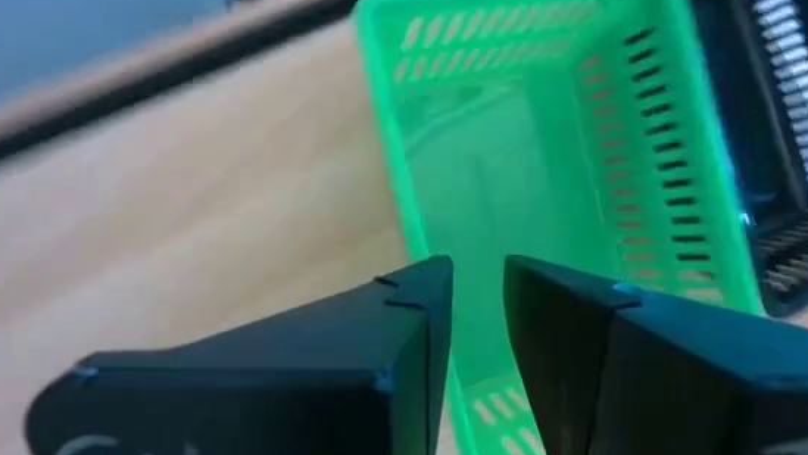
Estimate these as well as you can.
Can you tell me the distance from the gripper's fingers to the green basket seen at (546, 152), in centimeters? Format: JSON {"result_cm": 12.9}
